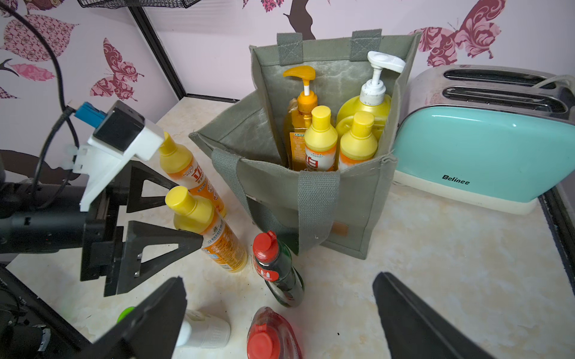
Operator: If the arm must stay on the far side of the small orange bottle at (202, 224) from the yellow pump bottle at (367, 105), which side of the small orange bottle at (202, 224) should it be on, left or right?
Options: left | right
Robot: left
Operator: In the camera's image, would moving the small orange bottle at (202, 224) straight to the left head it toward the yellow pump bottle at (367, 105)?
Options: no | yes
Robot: no
